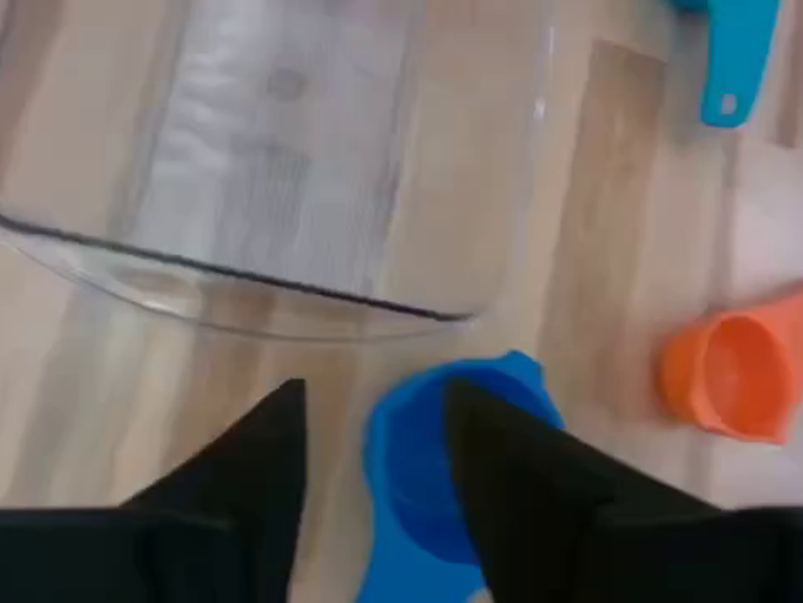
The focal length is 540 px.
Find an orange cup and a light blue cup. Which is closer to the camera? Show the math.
Orange cup: at (745, 359), depth ≈ 26.0 cm
Light blue cup: at (425, 563), depth ≈ 19.4 cm
Compare the depths: 19.4 < 26.0
Closer to the camera: light blue cup
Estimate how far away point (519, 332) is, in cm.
26.3
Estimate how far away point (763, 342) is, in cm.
25.4
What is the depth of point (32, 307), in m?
0.228
